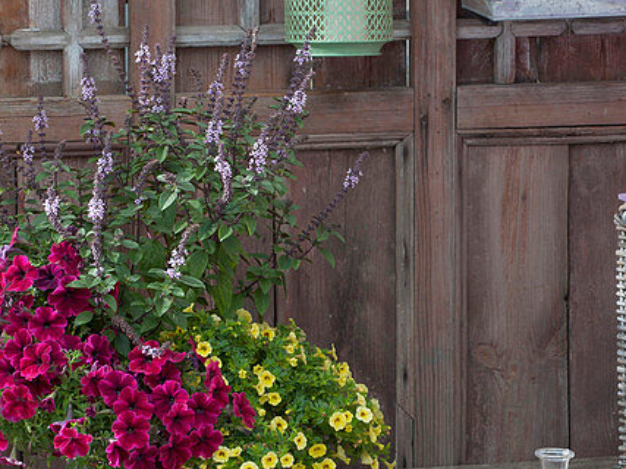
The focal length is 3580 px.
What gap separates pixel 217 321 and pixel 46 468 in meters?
1.09

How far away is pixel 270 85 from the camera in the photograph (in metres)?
7.43

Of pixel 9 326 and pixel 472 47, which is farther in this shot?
pixel 472 47

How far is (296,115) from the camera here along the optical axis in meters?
6.78

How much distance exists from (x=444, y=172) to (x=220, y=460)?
141cm

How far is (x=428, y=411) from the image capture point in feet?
25.3

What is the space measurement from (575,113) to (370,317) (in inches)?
24.3

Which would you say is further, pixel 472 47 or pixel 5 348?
pixel 472 47

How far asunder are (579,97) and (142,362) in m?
1.68

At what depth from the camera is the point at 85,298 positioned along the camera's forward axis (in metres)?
6.41

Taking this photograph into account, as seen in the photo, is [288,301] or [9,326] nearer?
[9,326]

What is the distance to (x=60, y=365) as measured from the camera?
20.7 feet

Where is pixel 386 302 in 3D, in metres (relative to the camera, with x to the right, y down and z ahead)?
(0.16, 0.15, 7.66)

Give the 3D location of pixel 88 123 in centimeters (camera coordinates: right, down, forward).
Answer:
(-42, -21, 676)

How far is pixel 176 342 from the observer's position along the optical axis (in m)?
6.57

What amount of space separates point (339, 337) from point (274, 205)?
82 centimetres

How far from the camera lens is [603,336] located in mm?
7798

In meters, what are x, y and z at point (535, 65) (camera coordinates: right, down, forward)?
(0.47, -0.36, 7.62)

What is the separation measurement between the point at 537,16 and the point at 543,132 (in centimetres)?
56

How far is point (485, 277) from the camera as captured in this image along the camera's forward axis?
25.2ft

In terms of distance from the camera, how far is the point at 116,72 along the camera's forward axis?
7.32 meters
